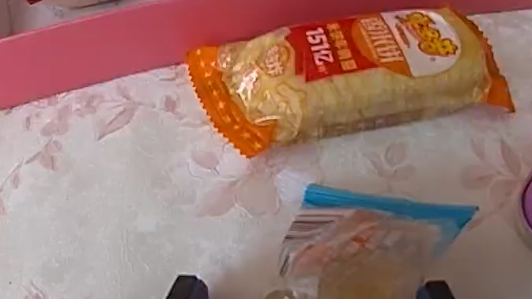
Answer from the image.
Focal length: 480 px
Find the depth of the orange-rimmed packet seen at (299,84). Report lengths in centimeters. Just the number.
14.4
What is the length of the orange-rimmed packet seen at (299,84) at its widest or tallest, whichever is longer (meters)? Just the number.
0.099
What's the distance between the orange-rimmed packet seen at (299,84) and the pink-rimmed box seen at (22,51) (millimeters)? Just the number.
98
